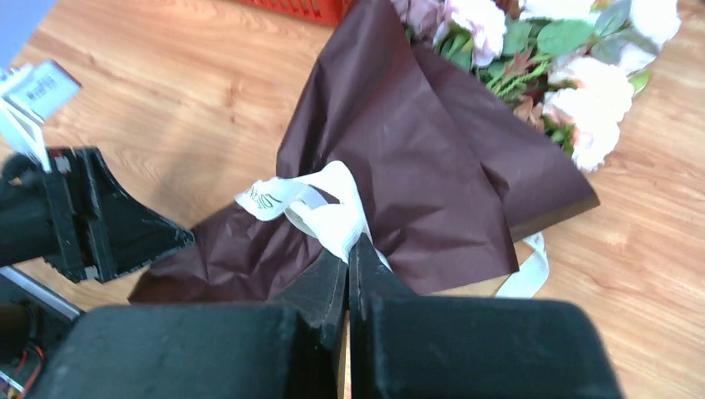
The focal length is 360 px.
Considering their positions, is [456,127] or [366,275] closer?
[366,275]

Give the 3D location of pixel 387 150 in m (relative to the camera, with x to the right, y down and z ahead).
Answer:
(0.030, -0.037, 0.280)

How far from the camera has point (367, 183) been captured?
0.286 meters

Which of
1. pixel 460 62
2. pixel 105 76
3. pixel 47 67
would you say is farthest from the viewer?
pixel 105 76

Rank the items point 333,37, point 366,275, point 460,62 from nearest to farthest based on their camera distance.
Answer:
point 366,275, point 333,37, point 460,62

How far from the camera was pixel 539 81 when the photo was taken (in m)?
0.325

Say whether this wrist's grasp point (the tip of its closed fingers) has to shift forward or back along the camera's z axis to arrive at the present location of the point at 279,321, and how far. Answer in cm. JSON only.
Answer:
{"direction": "back", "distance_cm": 11.5}

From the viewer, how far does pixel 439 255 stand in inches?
10.42

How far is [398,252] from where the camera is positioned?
275 mm

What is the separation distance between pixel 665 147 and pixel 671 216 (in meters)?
0.068

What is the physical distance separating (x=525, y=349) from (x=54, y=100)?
315mm

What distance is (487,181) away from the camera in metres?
0.255

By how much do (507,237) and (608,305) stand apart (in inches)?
5.97

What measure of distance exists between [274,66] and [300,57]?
0.032 m

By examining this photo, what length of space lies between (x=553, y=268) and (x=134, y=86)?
0.511m

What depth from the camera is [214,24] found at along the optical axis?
0.447m

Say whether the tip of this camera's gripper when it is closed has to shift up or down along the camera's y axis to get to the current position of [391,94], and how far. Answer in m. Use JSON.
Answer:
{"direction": "up", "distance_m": 0.099}

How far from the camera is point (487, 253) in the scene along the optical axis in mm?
252

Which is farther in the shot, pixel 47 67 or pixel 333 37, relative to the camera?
pixel 333 37

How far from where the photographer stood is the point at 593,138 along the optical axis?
29.9 cm

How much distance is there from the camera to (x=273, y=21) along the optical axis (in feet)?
1.433

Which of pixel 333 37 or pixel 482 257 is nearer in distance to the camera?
pixel 482 257

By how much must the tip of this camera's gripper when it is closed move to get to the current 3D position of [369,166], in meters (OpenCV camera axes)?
(0.022, -0.043, 0.136)

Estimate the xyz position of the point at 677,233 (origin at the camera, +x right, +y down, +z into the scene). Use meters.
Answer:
(0.298, 0.033, 0.320)

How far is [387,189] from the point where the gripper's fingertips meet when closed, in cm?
13.8

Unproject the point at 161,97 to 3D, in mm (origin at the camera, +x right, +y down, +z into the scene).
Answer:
(-227, -121, 430)

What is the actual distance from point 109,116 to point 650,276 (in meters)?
0.599
